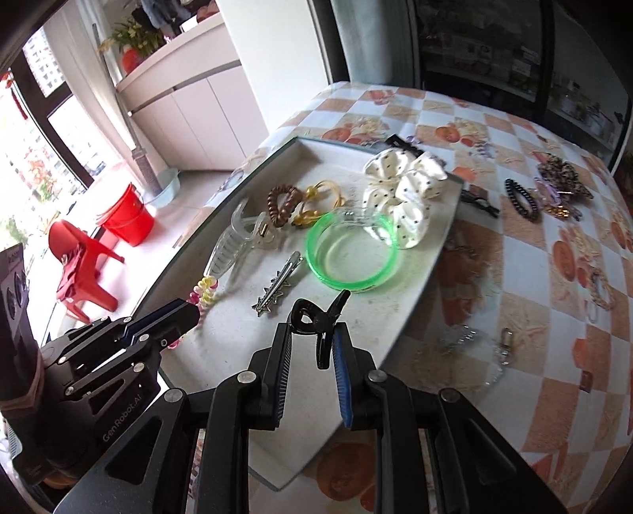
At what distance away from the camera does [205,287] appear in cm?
20.8

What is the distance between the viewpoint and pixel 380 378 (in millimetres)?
76

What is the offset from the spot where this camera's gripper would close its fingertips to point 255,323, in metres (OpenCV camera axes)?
(-0.047, 0.008, 0.068)

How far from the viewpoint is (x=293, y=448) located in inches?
5.65

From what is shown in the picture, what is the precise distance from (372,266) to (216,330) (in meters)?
0.147

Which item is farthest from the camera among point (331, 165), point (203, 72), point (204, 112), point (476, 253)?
point (204, 112)

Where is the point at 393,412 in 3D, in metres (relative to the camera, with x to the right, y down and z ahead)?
(0.025, 0.042, 0.060)

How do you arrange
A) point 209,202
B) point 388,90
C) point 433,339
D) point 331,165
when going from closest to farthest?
point 433,339, point 331,165, point 209,202, point 388,90

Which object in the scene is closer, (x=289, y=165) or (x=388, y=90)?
(x=289, y=165)

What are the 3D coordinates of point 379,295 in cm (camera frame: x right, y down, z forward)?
(5.4, 2.0, 18.6)

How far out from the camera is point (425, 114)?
32.6cm

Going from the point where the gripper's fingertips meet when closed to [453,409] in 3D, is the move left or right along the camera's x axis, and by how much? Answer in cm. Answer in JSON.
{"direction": "right", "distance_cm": 4.4}

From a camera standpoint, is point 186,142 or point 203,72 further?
point 186,142

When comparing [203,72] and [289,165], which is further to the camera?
[203,72]

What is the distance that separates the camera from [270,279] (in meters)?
0.215

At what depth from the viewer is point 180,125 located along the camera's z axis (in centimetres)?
100.1

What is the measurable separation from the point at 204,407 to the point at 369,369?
0.061m

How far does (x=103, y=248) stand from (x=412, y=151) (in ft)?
5.126

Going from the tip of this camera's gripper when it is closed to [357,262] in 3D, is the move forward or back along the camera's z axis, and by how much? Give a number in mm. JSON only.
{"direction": "forward", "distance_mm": 74}

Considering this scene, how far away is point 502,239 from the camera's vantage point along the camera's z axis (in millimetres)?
187

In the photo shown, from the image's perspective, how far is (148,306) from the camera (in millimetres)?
208

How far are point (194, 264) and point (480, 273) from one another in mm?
280

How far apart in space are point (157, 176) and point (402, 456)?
1.815 m

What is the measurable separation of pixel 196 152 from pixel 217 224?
1.257m

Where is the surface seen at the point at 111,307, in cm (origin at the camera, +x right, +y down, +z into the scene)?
(-110.8, 20.9, 101.4)

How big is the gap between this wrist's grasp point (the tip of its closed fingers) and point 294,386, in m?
0.064

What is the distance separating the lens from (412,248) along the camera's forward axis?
0.198 meters
